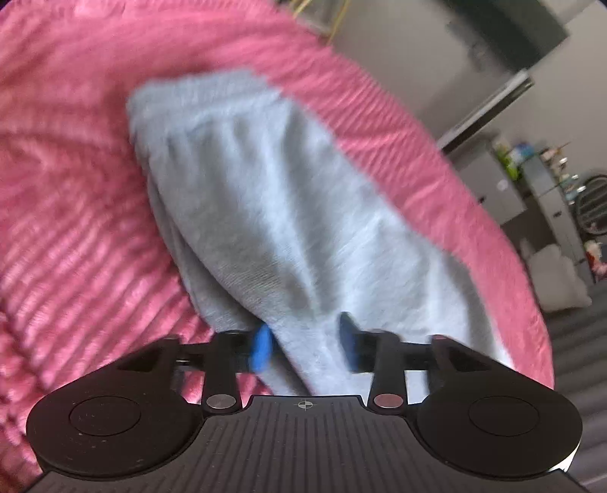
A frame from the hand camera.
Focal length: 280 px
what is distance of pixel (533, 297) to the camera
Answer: 56 cm
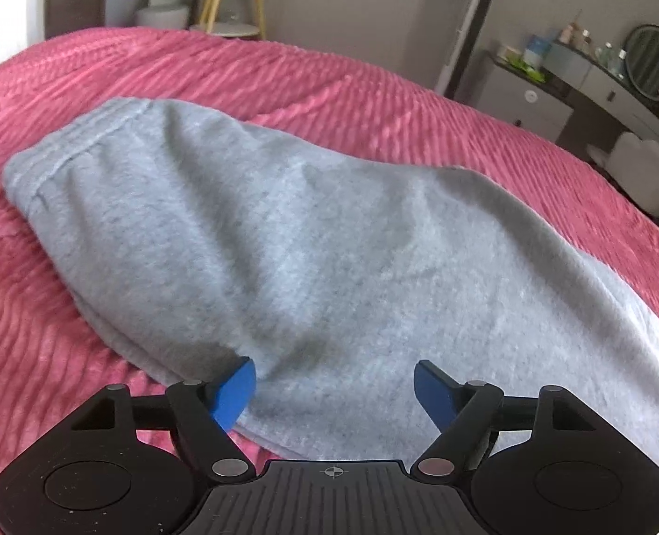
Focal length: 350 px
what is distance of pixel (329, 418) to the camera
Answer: 15 cm
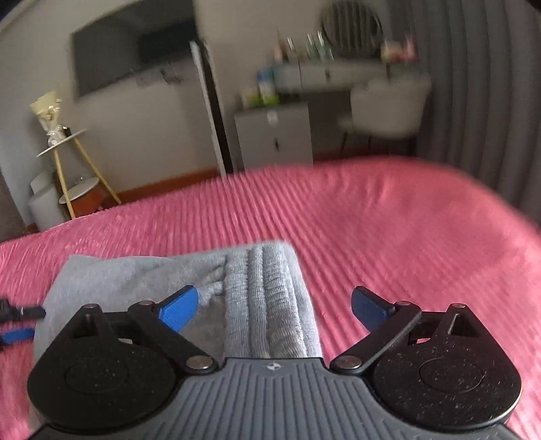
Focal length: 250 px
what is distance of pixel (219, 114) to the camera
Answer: 140 cm
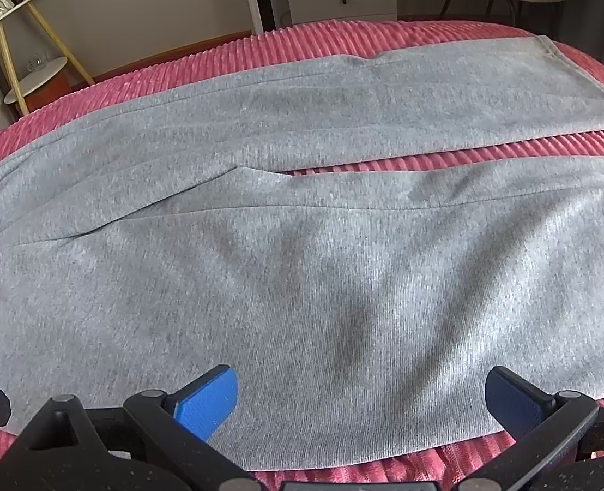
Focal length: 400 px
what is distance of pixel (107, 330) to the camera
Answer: 32 cm
